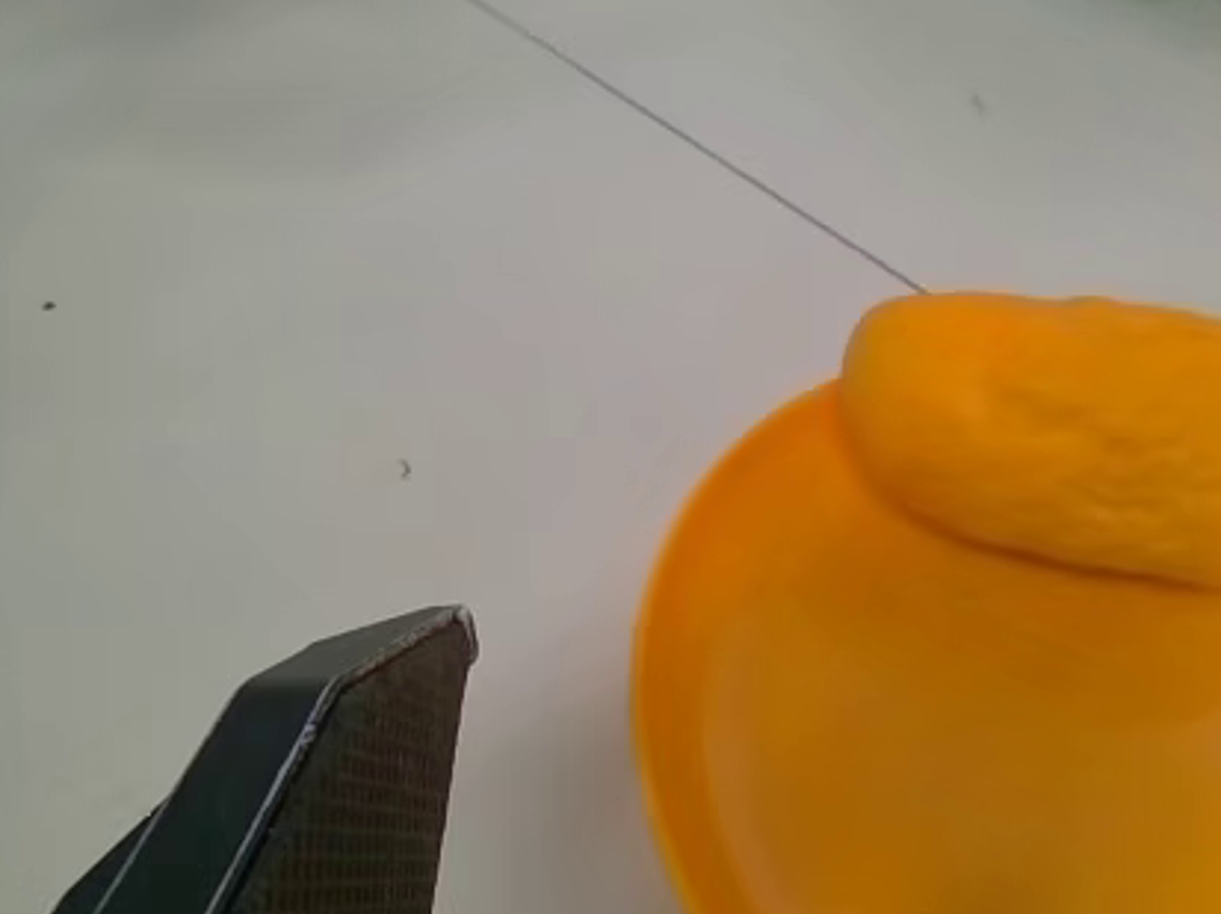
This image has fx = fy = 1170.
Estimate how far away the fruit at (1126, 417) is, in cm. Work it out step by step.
True size ≈ 5.5 cm
Edges: (1105, 570), (1142, 307)
Apparent size = √((1142 - 1105)² + (570 - 307)²) = 266 px
Depth = focal length × true size / apparent size = 1170 × 5.5 / 266 = 24.2 cm
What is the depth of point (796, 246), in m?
0.343
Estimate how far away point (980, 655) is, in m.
0.245
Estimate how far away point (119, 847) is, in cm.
6.5
